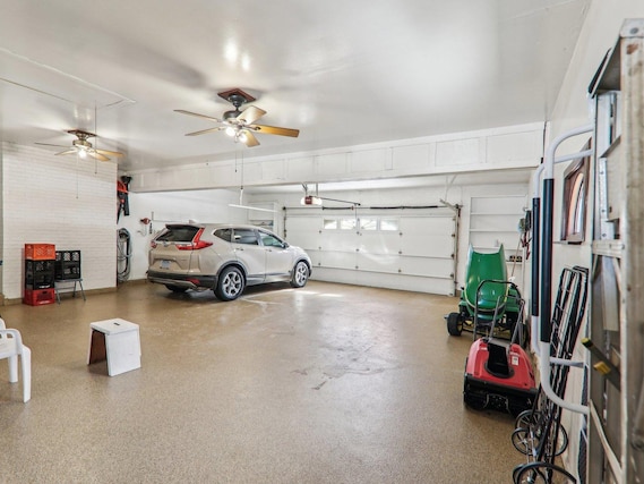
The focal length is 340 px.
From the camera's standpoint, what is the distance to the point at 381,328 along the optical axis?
503 cm

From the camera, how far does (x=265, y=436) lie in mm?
2224

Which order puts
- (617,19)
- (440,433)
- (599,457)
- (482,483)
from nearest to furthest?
(599,457) → (617,19) → (482,483) → (440,433)

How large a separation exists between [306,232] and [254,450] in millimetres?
8204

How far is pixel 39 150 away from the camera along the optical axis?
5.97 metres

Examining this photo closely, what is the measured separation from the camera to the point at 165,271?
6.16 meters

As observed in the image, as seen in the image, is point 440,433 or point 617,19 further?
point 440,433

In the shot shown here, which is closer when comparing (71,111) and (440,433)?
(440,433)

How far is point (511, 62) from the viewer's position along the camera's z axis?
2.81 metres

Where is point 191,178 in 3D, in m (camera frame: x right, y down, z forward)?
(-2.73, -1.32, 6.99)

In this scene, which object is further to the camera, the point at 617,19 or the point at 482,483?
the point at 482,483

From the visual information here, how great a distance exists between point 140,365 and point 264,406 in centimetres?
148

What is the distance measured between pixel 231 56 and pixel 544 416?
3.30 m

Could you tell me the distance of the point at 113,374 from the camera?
301 cm

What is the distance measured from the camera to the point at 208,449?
6.77ft

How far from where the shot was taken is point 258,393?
2.81m

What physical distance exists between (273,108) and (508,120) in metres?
2.77

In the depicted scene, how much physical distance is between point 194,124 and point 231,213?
6092 mm

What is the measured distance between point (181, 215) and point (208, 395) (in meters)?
7.26

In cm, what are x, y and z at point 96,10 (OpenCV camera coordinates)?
(-149, -152, 218)

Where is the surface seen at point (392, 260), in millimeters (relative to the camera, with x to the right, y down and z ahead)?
(1784, 468, 8828)

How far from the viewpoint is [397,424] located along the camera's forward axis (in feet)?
8.06

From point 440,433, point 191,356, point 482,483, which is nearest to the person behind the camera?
point 482,483
